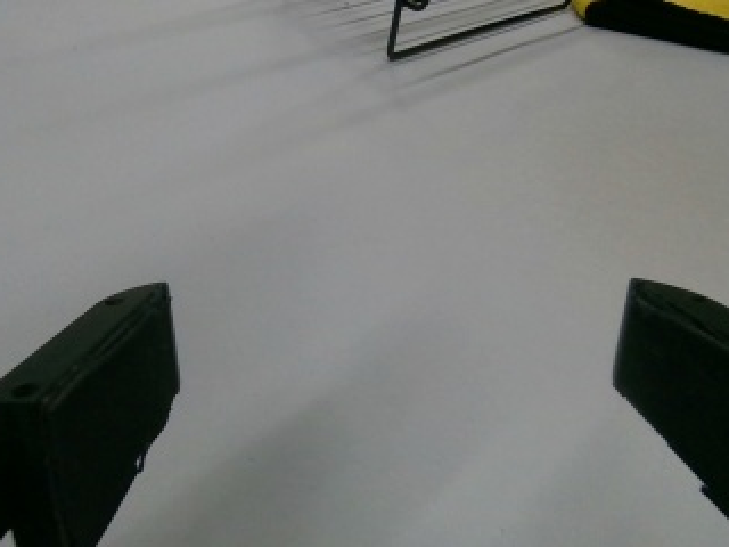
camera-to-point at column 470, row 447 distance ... 153 millimeters
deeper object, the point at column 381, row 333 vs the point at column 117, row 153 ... the point at column 117, row 153
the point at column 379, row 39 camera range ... 315 millimeters
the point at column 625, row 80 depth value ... 330 millimeters
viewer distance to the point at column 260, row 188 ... 212 millimeters
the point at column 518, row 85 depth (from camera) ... 304 millimeters
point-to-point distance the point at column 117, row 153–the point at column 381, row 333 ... 141 millimeters
